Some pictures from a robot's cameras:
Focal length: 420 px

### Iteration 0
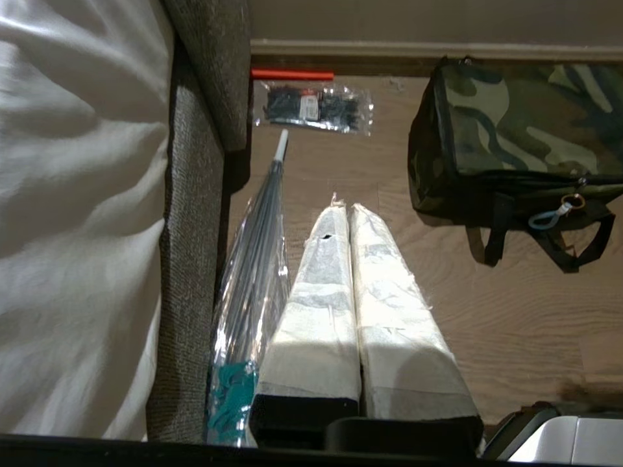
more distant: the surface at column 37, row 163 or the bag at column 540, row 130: the bag at column 540, row 130

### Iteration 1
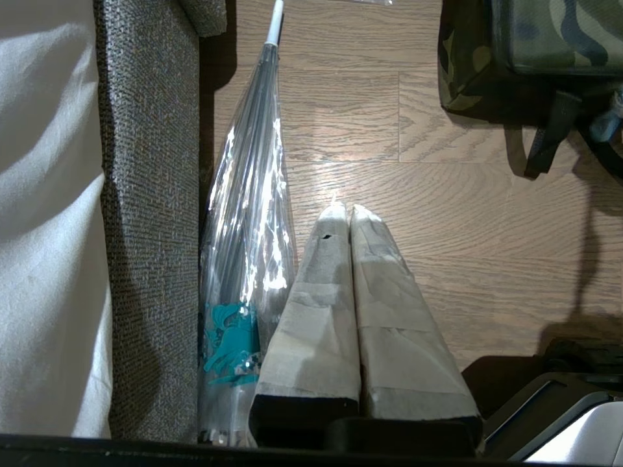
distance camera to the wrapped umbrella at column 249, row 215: 21.4 in
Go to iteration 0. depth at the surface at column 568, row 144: 23.5 in

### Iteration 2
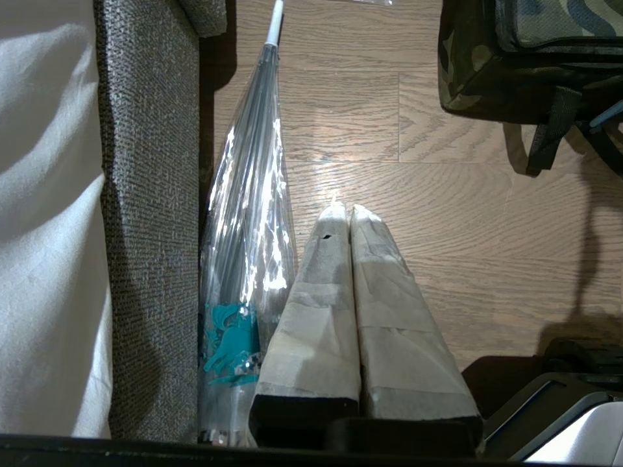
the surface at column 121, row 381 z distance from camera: 11.3 in

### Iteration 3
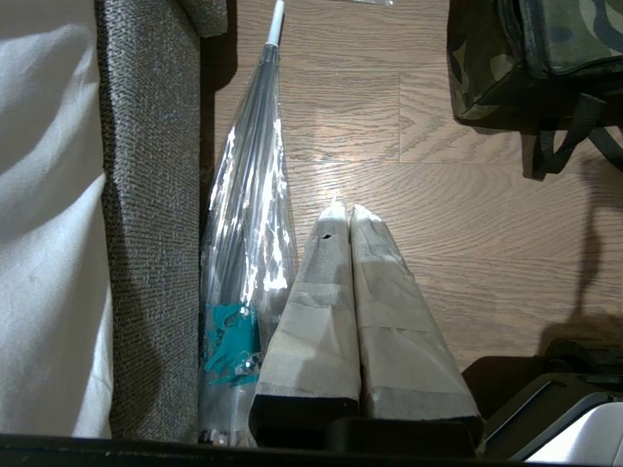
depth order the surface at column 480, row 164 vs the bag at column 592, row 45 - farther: the surface at column 480, row 164
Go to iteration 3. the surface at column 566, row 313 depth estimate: 23.1 in
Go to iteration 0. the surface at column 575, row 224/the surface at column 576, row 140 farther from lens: the surface at column 575, row 224
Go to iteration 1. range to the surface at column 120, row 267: 11.5 in
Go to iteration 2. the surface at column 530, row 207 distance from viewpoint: 23.3 in
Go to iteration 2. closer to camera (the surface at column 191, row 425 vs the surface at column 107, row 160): the surface at column 107, row 160
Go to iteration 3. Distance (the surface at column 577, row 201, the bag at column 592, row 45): 9.5 in
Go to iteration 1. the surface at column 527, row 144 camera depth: 23.4 in
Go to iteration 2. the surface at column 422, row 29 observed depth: 23.8 in
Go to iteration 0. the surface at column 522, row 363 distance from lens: 25.8 in
